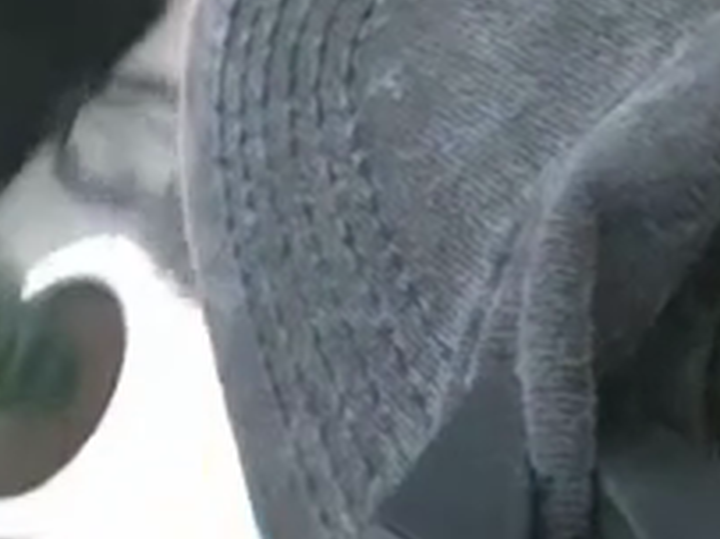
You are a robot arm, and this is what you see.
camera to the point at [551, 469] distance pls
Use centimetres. Approx. 8.7 centimetres.
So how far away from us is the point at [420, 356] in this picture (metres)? Approx. 0.122 metres.
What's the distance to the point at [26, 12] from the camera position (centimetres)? Approx. 229.9 centimetres.
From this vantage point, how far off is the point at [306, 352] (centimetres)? Approx. 13.0 centimetres.
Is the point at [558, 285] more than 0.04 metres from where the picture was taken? Yes.
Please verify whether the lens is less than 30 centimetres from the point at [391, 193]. Yes.
